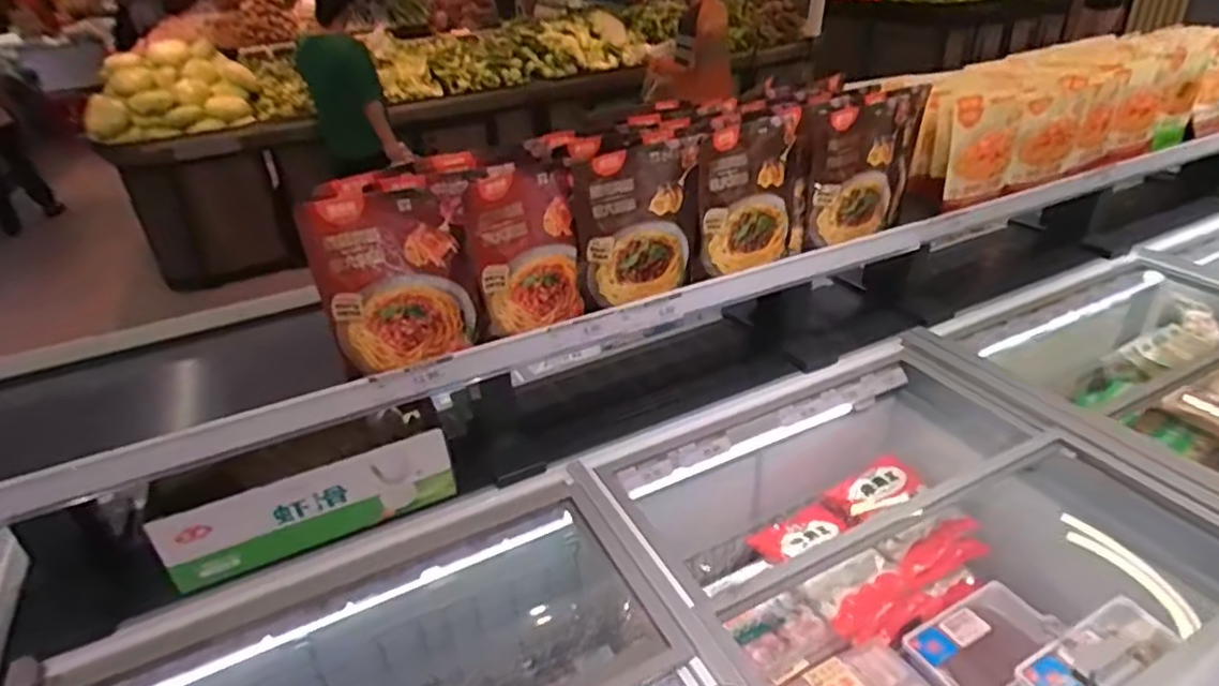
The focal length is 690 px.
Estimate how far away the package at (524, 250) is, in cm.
85.5
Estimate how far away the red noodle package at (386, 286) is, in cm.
82.0
